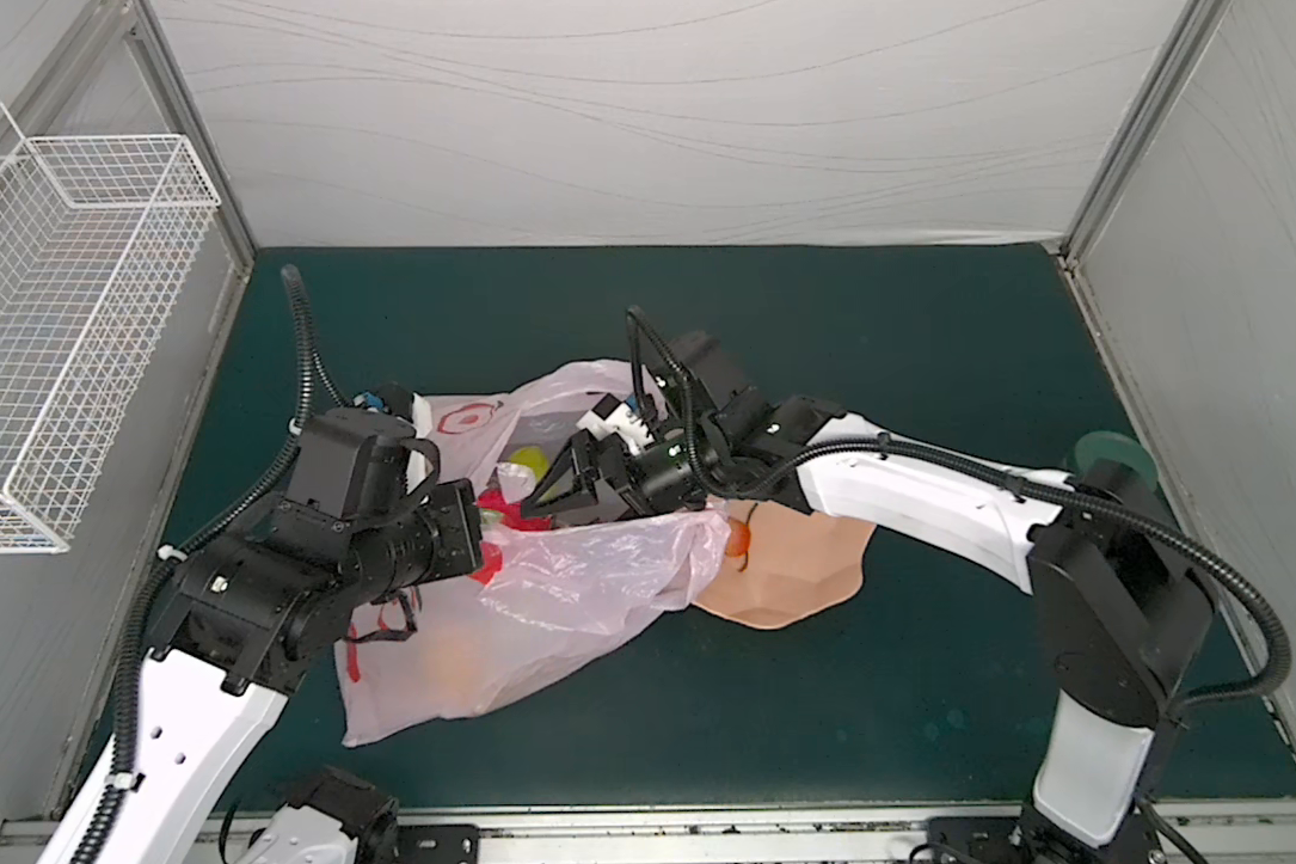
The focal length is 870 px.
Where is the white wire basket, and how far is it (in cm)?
(29, 300), 75.4 cm
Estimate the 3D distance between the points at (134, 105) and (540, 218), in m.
0.51
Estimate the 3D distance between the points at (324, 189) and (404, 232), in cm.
12.2
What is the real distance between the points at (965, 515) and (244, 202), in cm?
104.6
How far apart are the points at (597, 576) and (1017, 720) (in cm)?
45.0
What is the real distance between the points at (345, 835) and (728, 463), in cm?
38.7
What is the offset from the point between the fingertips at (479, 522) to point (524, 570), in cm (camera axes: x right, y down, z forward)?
4.0, 3.4, -2.0
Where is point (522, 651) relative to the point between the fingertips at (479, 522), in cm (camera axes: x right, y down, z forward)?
3.9, 9.8, -2.6
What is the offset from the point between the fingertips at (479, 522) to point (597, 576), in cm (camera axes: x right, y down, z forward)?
9.9, 3.9, -2.2
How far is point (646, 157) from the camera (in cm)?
116.8
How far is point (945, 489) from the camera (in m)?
0.55
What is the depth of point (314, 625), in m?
0.47
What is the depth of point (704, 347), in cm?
69.5
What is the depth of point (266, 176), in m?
1.18
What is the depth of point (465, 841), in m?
0.76
